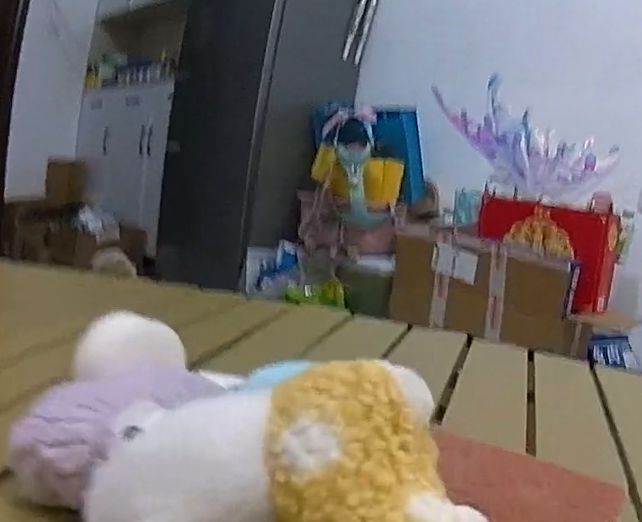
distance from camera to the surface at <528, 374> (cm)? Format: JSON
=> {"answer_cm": 51.6}
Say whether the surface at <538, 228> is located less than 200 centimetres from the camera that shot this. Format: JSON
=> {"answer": true}
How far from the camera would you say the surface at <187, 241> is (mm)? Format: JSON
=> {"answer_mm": 2474}
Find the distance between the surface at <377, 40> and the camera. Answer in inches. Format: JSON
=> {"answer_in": 100.1}
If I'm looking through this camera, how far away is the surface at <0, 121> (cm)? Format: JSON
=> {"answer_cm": 316.2}
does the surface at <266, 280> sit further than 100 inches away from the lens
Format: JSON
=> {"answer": false}
